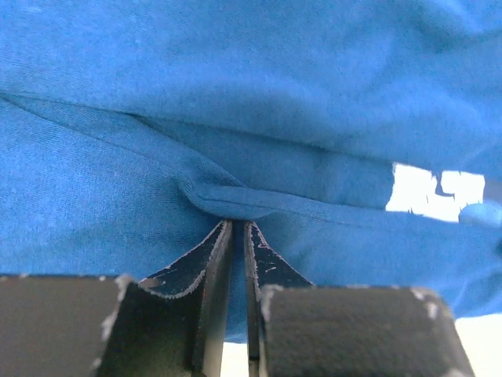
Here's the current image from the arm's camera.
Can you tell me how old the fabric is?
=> No, I can't tell its age from a photo.
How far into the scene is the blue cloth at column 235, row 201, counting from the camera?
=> approximately 142 mm
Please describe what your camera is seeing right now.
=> A soft blue cloth with several folds fills most of the view, with a bright, pale area showing at the lower right. There are white marks or patches on the right side of the cloth. My dark gripper fingers reach in from the bottom, close to one of the folds.
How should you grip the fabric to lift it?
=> Pinch a raised fold and lift gently.
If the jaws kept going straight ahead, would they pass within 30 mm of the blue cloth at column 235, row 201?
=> yep
